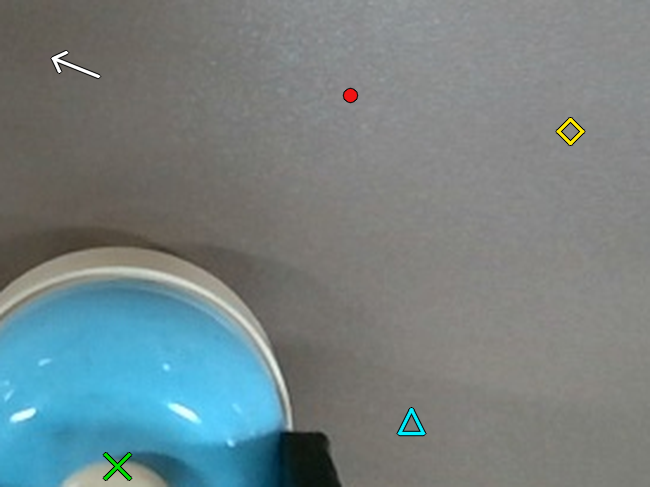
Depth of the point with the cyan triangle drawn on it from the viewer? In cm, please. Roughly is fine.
Its depth is about 21 centimetres.

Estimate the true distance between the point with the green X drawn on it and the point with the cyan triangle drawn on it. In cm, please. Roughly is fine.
That's roughly 9 centimetres.

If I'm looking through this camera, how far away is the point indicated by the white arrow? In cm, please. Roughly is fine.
17 centimetres from the camera.

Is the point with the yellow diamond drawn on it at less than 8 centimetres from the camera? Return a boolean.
False

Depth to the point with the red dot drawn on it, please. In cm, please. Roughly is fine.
The camera is 19 centimetres from the point with the red dot drawn on it.

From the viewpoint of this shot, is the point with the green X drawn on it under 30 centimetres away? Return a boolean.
True

